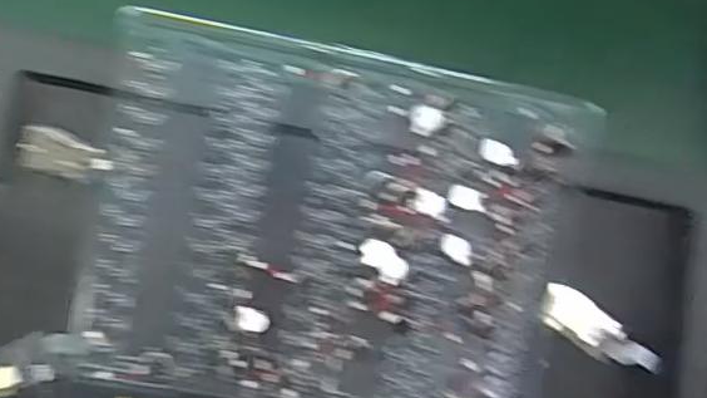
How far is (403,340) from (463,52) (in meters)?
0.238

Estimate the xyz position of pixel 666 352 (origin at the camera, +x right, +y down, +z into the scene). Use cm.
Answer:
(15.3, 7.5, 37.2)

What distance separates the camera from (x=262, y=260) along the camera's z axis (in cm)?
32.4

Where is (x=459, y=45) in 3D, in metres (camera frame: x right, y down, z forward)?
(0.074, -0.108, 0.502)

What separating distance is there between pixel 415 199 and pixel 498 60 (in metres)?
0.190

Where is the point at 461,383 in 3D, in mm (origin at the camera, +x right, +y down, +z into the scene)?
(50, 86, 347)

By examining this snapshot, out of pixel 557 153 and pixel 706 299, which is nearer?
pixel 557 153

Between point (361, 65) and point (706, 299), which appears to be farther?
point (706, 299)

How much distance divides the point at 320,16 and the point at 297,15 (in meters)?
0.017

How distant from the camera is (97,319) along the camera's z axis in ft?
1.032

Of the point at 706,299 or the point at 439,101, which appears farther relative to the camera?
the point at 706,299

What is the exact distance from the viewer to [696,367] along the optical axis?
14.55 inches

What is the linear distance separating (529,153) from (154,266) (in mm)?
179

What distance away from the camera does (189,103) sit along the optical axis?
30.9 centimetres

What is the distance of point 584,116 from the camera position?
0.332 meters

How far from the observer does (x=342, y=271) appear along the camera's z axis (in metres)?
0.330

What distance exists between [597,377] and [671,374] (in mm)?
34

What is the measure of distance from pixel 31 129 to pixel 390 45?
0.947 ft

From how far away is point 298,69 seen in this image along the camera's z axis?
12.41 inches

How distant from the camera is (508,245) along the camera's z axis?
0.343 meters

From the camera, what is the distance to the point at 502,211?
1.112 ft
